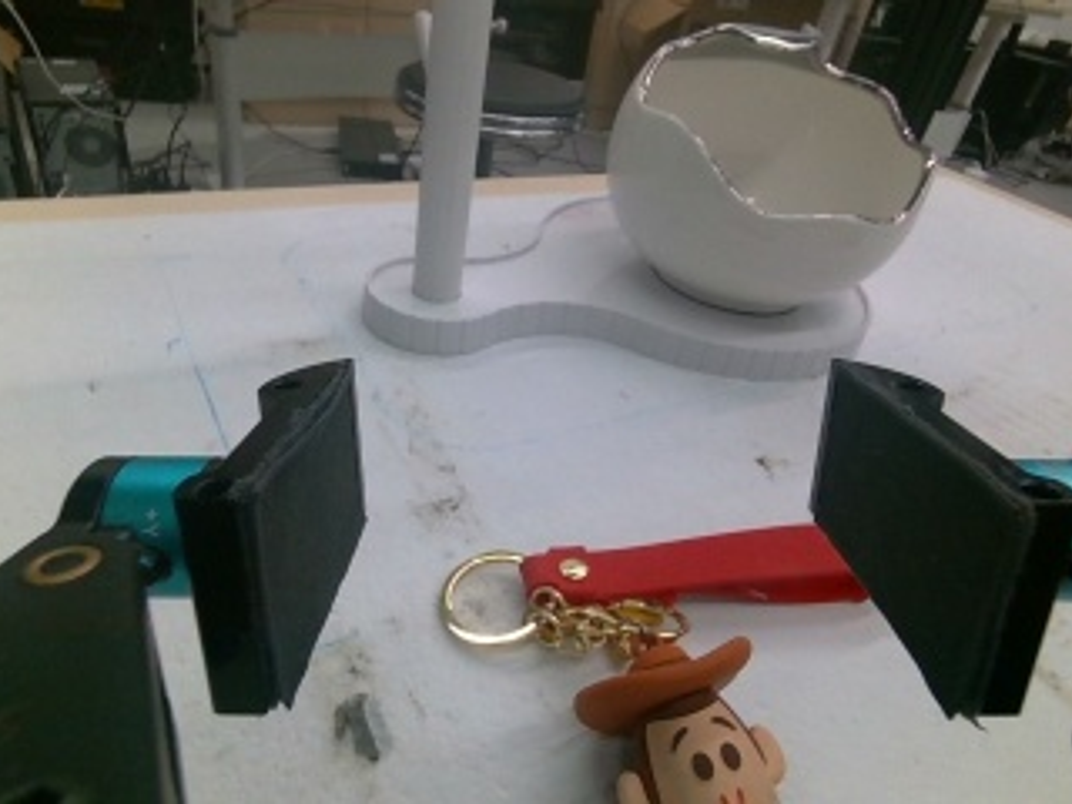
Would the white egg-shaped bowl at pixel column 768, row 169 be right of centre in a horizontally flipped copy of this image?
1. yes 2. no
2.
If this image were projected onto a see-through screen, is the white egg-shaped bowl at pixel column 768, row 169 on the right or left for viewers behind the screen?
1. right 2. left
2.
